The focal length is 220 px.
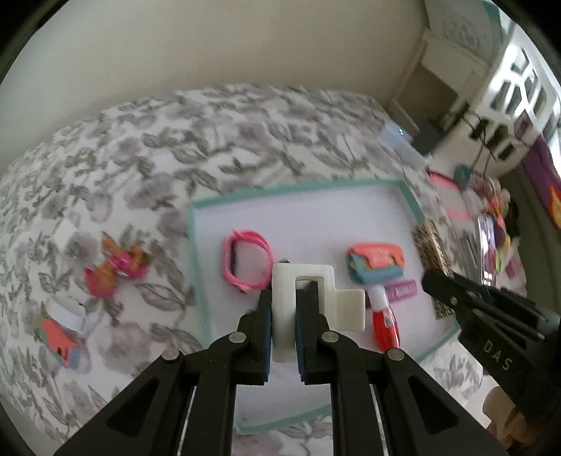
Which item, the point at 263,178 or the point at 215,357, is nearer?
the point at 215,357

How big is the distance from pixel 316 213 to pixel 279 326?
0.18m

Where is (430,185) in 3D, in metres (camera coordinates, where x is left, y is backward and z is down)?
(-0.290, -0.331, -0.106)

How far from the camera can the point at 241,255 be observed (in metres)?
0.22

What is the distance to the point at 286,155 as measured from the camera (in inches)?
11.69

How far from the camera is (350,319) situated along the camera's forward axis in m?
0.12

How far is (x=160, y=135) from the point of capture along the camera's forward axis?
0.29 metres

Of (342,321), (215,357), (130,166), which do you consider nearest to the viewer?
(215,357)

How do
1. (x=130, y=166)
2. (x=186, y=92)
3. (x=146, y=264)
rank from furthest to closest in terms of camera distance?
(x=186, y=92), (x=130, y=166), (x=146, y=264)

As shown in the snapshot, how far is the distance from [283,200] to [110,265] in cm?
20.9

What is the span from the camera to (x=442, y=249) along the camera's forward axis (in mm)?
134

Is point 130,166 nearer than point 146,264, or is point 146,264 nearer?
point 146,264

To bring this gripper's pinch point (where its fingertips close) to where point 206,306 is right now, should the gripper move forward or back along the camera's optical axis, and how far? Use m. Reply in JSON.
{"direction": "forward", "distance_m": 0.067}

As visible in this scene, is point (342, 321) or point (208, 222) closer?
point (342, 321)

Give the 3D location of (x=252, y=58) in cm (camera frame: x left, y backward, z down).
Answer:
(6.1, -35.0, -40.9)

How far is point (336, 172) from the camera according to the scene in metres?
0.30

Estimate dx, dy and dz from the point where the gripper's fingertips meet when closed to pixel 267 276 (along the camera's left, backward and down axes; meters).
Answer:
(0.011, -0.066, -0.002)

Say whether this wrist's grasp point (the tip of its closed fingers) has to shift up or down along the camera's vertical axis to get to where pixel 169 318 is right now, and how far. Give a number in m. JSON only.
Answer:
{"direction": "down", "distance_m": 0.044}

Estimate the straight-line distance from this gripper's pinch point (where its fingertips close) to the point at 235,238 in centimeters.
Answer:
10.2

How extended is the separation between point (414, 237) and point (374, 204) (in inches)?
5.30

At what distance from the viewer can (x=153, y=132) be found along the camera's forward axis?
0.29 meters

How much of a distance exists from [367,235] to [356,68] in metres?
0.47

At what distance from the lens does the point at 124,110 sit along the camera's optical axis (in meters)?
0.32

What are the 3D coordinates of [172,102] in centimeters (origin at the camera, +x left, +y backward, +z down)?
(21.8, -33.3, -28.3)

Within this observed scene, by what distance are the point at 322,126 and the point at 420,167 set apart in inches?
8.13

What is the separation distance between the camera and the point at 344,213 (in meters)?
0.26

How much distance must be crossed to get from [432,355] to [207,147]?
42.9 cm
